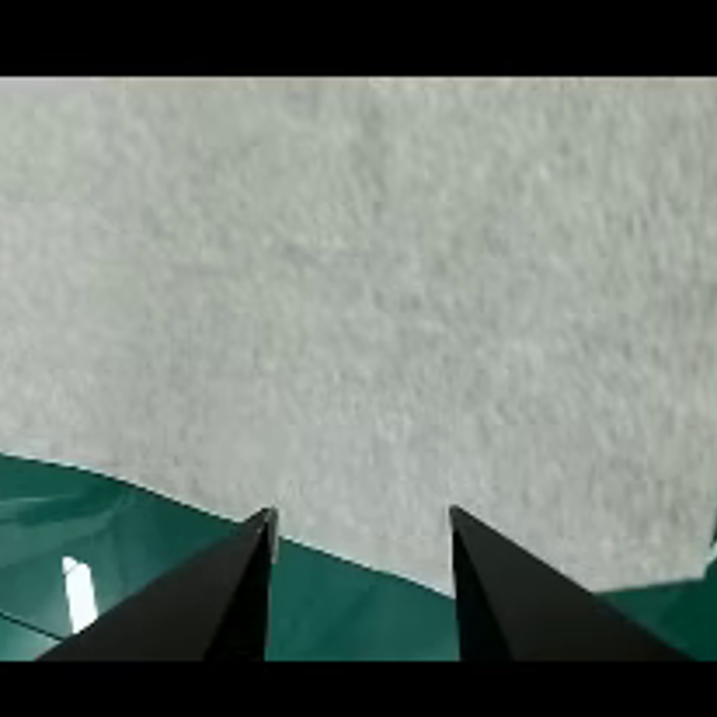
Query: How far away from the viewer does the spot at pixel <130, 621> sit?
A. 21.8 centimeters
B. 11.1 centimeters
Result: B.
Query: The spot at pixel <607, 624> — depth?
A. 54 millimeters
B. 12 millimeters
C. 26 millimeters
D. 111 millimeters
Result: D.
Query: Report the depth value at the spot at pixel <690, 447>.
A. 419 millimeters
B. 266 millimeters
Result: B.
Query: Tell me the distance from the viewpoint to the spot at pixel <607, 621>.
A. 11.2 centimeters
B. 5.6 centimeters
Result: A.
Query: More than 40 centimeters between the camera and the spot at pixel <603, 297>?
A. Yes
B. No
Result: B.
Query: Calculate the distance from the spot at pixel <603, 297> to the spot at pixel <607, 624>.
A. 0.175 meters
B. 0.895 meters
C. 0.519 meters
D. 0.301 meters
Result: A.
